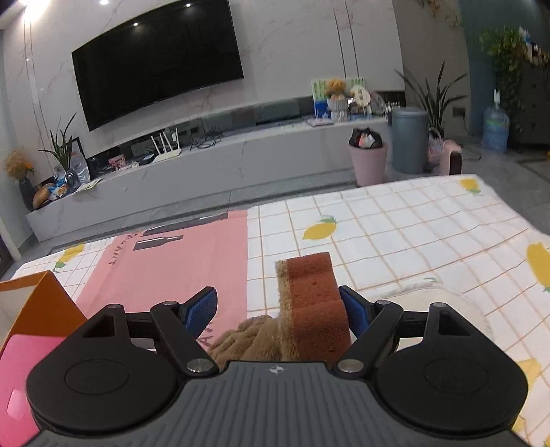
camera range to the spot at (457, 165): 1.10 metres
measured depth of the spot at (104, 288): 0.32 metres
camera-to-spot at (359, 49) distance: 1.37 metres
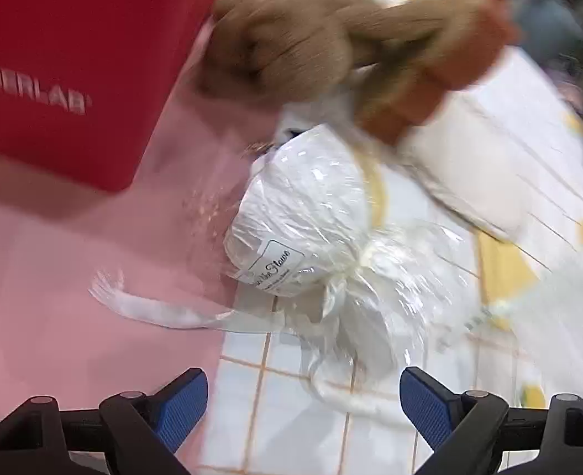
camera range to the spot at (216, 53): 0.18 metres
measured depth of the spot at (442, 365): 0.22 metres
camera-to-spot at (114, 252) distance: 0.16 metres
